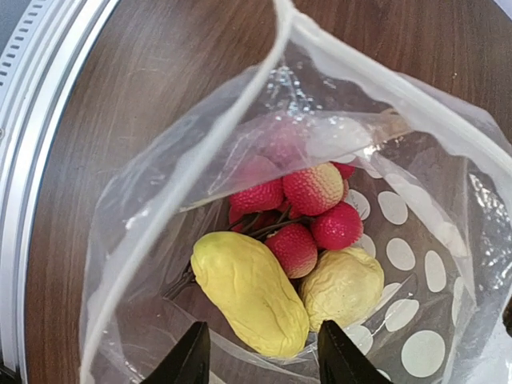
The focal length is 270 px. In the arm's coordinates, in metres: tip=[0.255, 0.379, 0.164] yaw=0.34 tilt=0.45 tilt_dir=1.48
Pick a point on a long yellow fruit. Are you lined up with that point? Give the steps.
Long yellow fruit: at (250, 291)
Where the gripper would land: (244, 286)
Error right in the image: about 0.004 m
Error up in the image: about -0.004 m
Image right, in the arm's axes = (cos(yaw), sin(yaw)) = (cos(0.34), sin(0.34)) = (0.943, 0.333)
Image up, in the arm's axes = (-sin(yaw), cos(yaw)) = (-0.333, 0.943)
Move = error right * image right + error up * image up = 0.004 * (0.943, 0.333) + (-0.004) * (-0.333, 0.943) = (0.005, -0.002) m
Goal = tip + move = (0.255, 0.379) + (0.005, -0.002) = (0.260, 0.377) m
Length of the move = sqrt(0.005^2 + (-0.002)^2) = 0.005 m
Lined up (within 0.02 m)? 0.005 < 0.02, so yes
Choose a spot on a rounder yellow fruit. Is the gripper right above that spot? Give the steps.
Rounder yellow fruit: at (344, 286)
Where the gripper would land: (244, 286)
Error right in the image: about 0.077 m
Error up in the image: about -0.018 m
Image right, in the arm's axes = (cos(yaw), sin(yaw)) = (cos(0.34), sin(0.34)) = (0.943, 0.333)
Image up, in the arm's axes = (-sin(yaw), cos(yaw)) = (-0.333, 0.943)
Move = error right * image right + error up * image up = 0.077 * (0.943, 0.333) + (-0.018) * (-0.333, 0.943) = (0.079, 0.009) m
Goal = tip + move = (0.255, 0.379) + (0.079, 0.009) = (0.334, 0.388) m
Length of the move = sqrt(0.079^2 + 0.009^2) = 0.080 m
Lined up (within 0.02 m)? 0.080 >= 0.02, so no
